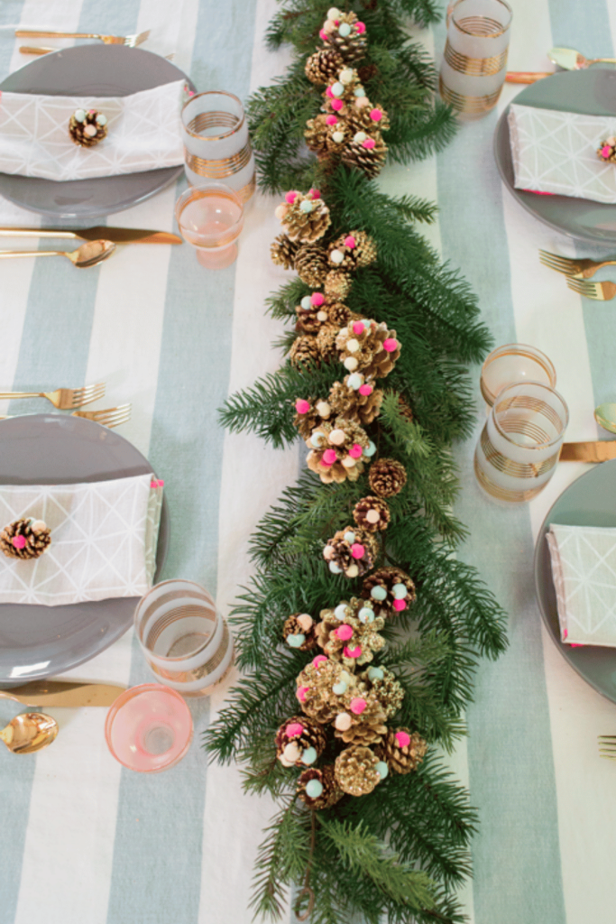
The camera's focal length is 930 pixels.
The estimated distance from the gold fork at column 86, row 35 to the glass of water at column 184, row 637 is 31.6 in.
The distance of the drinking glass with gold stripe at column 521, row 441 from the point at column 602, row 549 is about 5.1 in.
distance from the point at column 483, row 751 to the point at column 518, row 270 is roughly 20.6 in
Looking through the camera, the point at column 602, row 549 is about 33.2 in away.
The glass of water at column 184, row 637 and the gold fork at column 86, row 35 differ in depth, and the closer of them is the glass of water.
